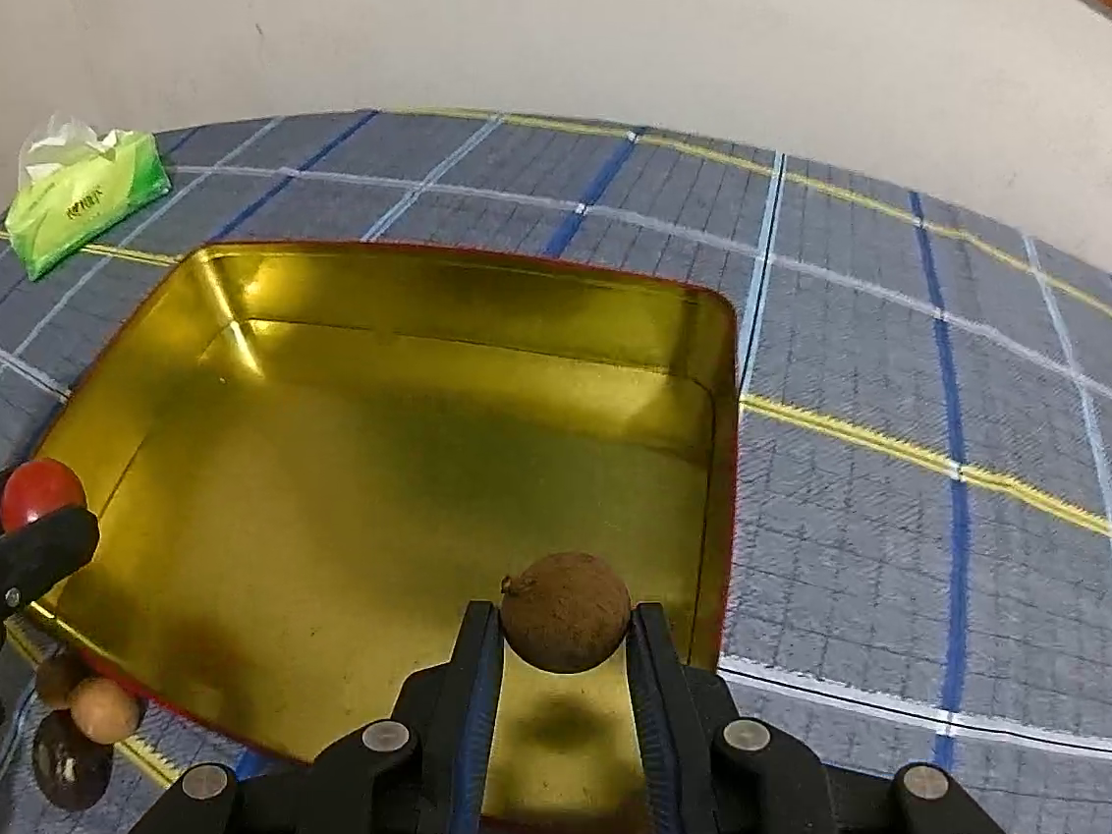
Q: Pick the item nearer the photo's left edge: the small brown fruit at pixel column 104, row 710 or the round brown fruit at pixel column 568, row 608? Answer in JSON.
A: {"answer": "the small brown fruit"}
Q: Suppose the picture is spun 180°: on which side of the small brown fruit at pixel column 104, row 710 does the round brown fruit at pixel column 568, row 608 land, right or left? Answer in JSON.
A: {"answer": "left"}
